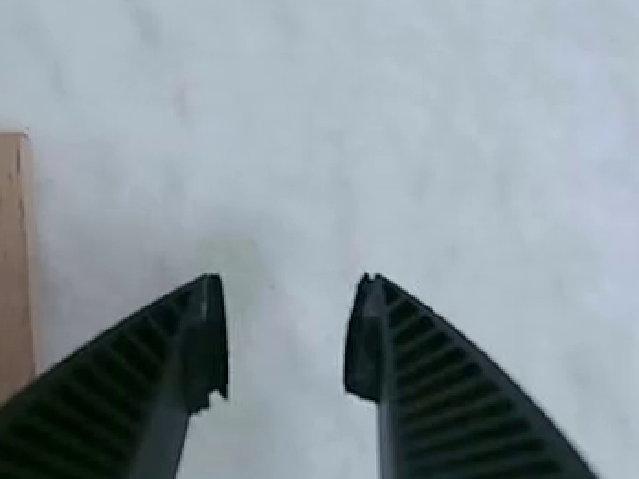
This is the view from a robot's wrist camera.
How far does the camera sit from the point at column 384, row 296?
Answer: About 127 millimetres.
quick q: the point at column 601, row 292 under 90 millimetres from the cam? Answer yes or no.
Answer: No.
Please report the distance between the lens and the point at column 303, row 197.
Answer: About 154 millimetres.
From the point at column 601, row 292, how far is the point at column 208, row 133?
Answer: About 79 millimetres.
